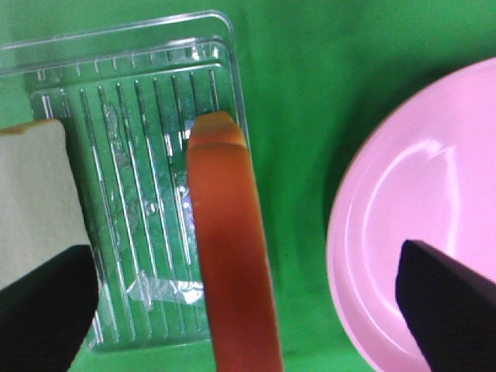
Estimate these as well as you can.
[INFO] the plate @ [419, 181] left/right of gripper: Right.
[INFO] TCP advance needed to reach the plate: 10.5 cm.
